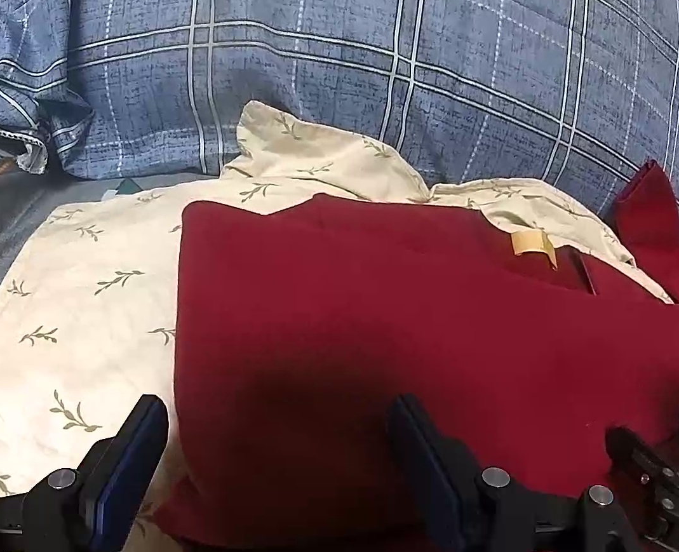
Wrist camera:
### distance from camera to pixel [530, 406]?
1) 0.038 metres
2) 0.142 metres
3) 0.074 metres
2

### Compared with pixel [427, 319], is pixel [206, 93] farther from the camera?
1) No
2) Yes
2

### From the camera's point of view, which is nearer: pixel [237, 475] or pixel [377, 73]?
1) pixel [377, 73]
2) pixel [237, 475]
2

